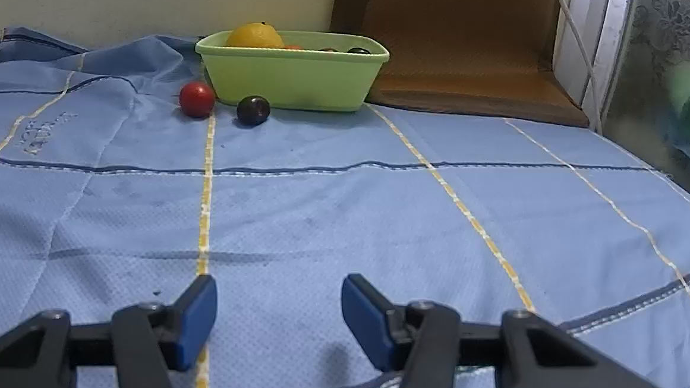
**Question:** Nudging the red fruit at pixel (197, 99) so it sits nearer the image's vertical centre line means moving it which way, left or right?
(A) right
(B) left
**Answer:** A

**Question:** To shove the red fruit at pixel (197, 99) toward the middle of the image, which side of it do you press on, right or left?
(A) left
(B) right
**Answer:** A

